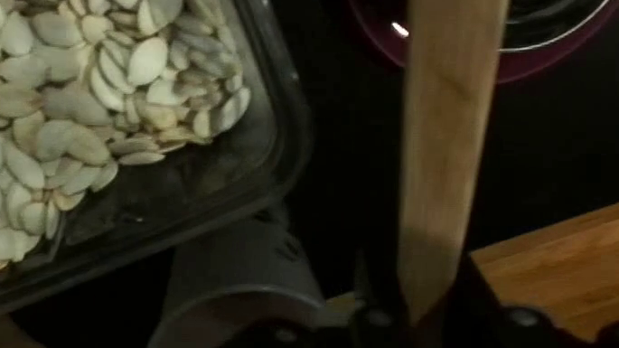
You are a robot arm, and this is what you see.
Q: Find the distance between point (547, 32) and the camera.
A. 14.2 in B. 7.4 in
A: A
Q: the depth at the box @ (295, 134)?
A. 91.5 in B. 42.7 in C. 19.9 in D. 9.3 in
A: D
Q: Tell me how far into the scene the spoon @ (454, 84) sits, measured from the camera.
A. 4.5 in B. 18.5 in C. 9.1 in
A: A
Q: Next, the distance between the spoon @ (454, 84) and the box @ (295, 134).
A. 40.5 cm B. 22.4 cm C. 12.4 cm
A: C
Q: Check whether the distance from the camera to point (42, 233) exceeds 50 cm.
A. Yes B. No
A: B
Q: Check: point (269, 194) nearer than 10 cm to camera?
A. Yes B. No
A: B
